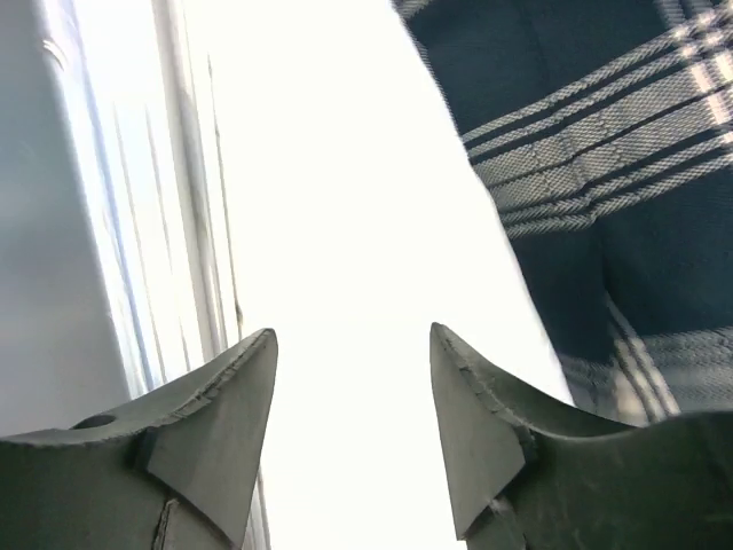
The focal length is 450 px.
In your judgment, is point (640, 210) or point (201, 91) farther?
point (201, 91)

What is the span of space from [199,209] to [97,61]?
4.27 inches

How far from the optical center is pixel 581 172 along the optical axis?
0.148 meters

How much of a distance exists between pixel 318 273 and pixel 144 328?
0.560ft

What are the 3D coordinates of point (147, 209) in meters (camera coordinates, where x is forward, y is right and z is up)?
(0.278, -0.137, 0.043)

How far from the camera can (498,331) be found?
0.184 m

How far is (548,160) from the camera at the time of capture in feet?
0.500

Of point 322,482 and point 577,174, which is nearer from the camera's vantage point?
point 577,174

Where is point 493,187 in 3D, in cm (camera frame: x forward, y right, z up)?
(16.7, 4.6, 3.4)

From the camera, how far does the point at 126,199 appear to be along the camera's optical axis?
0.287 metres

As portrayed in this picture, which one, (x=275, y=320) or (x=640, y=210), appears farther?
(x=275, y=320)

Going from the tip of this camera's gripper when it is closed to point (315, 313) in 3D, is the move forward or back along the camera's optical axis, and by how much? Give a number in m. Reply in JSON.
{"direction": "forward", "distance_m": 0.083}

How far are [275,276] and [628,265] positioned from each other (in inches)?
6.40

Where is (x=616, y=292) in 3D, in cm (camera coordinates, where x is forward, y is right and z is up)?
(15.5, 8.5, -0.5)

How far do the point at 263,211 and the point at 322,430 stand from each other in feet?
0.412

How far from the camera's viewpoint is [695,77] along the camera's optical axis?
12.7 cm

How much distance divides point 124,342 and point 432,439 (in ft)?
0.808

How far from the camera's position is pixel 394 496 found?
0.243 m

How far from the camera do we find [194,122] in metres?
0.237

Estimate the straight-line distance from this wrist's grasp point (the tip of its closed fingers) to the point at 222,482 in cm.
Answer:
6.5

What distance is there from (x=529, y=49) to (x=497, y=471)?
0.427ft

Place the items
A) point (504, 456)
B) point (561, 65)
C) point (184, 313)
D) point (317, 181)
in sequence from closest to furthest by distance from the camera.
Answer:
point (504, 456), point (561, 65), point (317, 181), point (184, 313)

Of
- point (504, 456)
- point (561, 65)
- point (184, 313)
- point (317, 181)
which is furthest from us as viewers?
point (184, 313)

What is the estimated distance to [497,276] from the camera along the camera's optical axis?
0.177 metres

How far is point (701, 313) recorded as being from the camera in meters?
0.141

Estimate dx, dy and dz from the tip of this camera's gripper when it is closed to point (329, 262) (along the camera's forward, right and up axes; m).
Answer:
(0.069, -0.014, 0.027)

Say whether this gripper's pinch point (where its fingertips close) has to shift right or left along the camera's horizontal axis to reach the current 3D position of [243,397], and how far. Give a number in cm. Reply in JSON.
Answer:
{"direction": "left", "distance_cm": 2.5}
